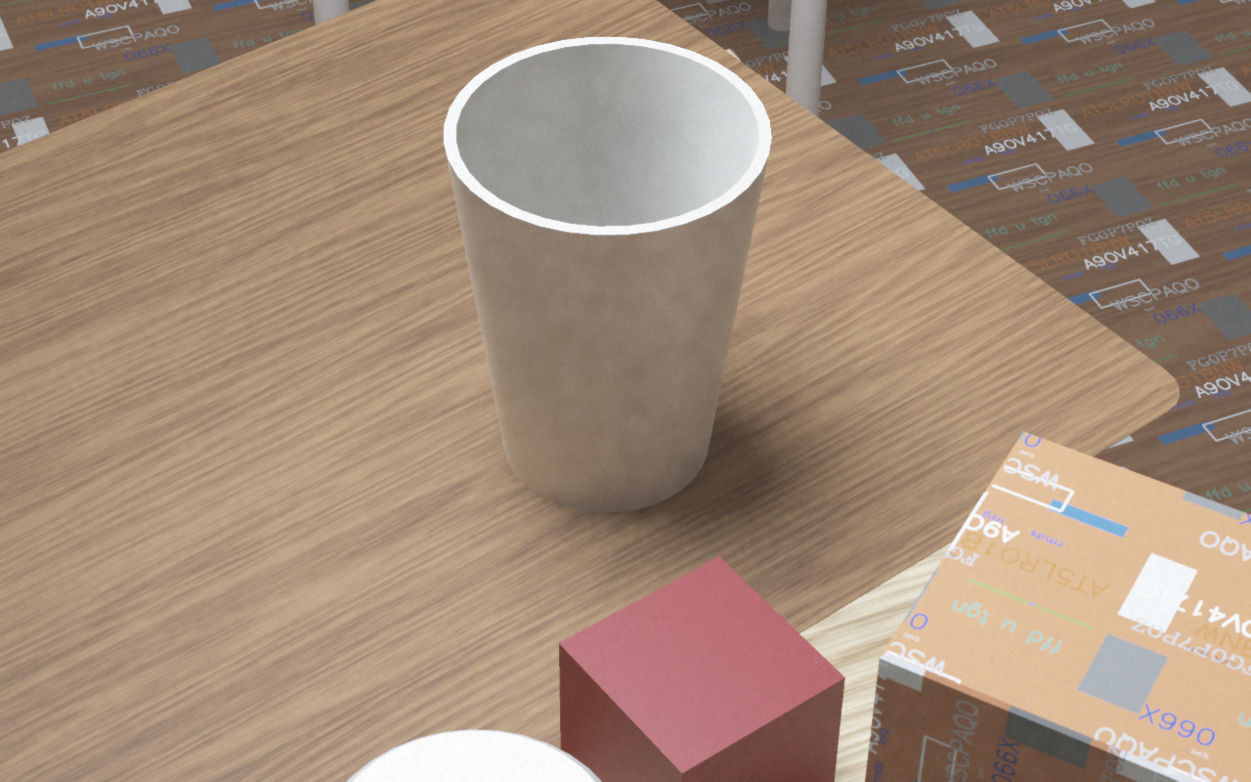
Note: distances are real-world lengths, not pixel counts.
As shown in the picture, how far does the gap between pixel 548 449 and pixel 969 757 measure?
0.250m

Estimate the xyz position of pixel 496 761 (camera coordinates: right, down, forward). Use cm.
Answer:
(-2.4, 7.0, 46.6)

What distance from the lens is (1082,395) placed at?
2.301 feet

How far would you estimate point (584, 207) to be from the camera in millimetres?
671

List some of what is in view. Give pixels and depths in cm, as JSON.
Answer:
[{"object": "cup", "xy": [606, 300], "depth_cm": 60.2}]

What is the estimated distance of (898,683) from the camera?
416mm

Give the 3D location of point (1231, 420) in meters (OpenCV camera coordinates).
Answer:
(0.494, 0.024, 2.014)

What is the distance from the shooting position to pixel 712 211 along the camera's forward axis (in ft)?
1.940

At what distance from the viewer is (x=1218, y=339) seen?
6.846 ft

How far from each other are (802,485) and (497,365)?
9.3cm

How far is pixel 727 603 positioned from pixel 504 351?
98 millimetres

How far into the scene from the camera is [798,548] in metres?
0.656

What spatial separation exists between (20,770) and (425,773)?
6.92 inches

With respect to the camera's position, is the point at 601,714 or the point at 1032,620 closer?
the point at 1032,620

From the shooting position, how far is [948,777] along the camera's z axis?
42.5 cm

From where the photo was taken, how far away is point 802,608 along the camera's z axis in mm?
641

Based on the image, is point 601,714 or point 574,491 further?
point 574,491

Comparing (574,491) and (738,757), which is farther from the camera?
(574,491)
